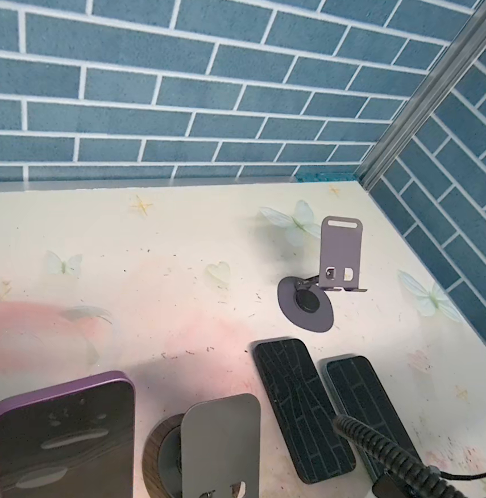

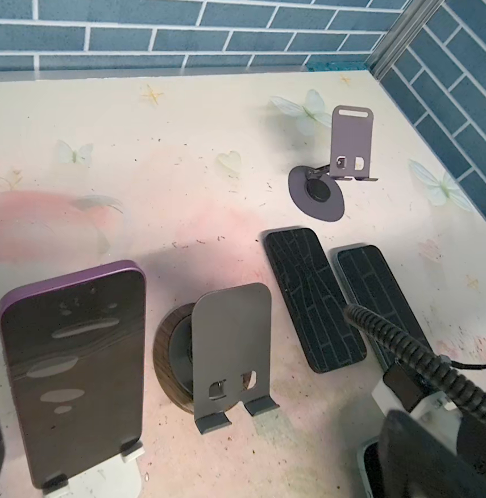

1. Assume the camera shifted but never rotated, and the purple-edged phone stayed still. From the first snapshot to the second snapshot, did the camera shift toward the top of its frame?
no
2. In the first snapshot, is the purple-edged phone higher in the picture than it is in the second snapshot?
no
